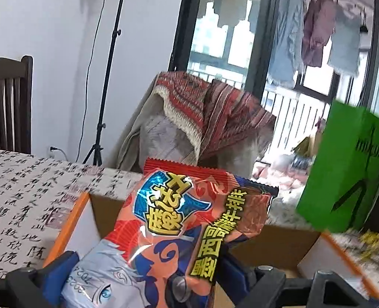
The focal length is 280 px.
Input: Give the depth of the red snack bag at (179, 237) relative to the camera.
Output: Somewhere near 13 cm.
Input: Which object has the greater depth, pixel (246, 23) or pixel (25, 140)?
Output: Pixel (246, 23) is further away.
Input: How far does the camera sit from pixel (257, 205)?
Output: Looks like 15 cm.
Input: Straight-line distance, pixel (167, 105) to the red snack bag at (179, 237)?
Output: 96 cm or so.
Input: Please tell me the depth of pixel (273, 158) as seen from the camera.
Output: About 364 cm from the camera.
Input: From the camera, how far is pixel (117, 10)?
Output: Its depth is about 144 cm.
Input: Which is closer: pixel (167, 105), pixel (114, 71)?
Output: It looks like pixel (167, 105) is nearer.
